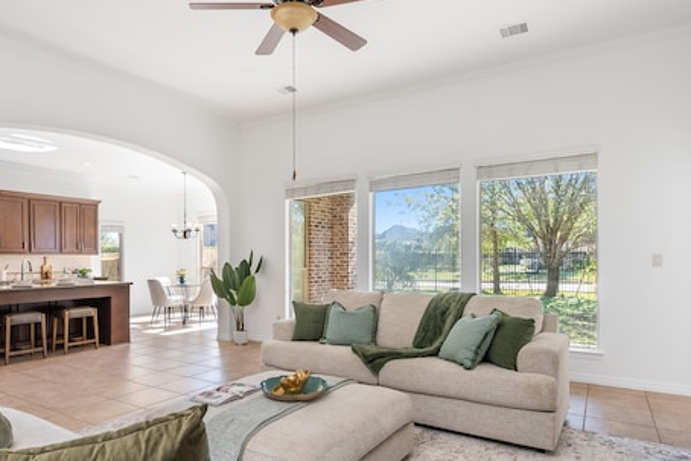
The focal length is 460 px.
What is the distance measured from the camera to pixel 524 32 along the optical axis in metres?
4.38

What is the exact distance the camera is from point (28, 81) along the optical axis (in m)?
4.21

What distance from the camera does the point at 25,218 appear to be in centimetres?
779

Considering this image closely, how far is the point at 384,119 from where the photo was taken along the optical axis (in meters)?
5.81

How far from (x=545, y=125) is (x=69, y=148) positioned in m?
6.55

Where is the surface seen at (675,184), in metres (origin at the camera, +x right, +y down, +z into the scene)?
(2.90, -0.39, 4.36)

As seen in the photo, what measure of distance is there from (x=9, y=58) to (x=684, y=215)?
623cm

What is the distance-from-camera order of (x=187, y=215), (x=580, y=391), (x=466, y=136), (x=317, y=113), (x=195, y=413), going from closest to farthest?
(x=195, y=413), (x=580, y=391), (x=466, y=136), (x=317, y=113), (x=187, y=215)

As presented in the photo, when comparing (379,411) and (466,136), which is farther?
(466,136)

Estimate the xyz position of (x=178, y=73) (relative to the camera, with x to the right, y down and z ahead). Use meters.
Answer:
(-1.84, -1.71, 4.99)

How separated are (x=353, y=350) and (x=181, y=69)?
3461 mm

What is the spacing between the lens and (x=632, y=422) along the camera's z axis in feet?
11.5

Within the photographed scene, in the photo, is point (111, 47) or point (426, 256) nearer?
point (111, 47)

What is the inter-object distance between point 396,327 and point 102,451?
3.27 meters

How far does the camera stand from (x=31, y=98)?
13.8 feet

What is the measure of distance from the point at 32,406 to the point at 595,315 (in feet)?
17.0

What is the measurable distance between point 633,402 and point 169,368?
4473mm

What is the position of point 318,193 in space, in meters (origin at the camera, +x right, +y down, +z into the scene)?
(-0.38, -0.49, 6.26)

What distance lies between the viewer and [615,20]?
424 centimetres

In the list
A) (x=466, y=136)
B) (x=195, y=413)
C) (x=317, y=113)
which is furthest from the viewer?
(x=317, y=113)

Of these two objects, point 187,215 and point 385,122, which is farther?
point 187,215

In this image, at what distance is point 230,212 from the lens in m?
6.73

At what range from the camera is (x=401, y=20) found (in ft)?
13.3
